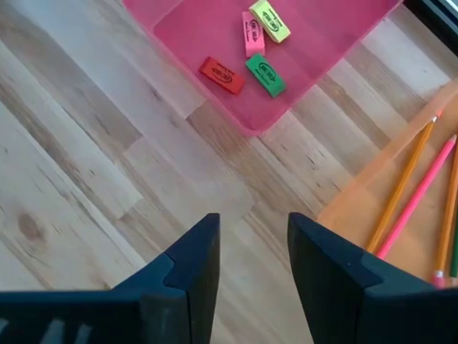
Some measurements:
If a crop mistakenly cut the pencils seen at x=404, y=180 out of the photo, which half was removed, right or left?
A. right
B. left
A.
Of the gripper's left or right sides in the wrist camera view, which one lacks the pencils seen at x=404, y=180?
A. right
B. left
B.
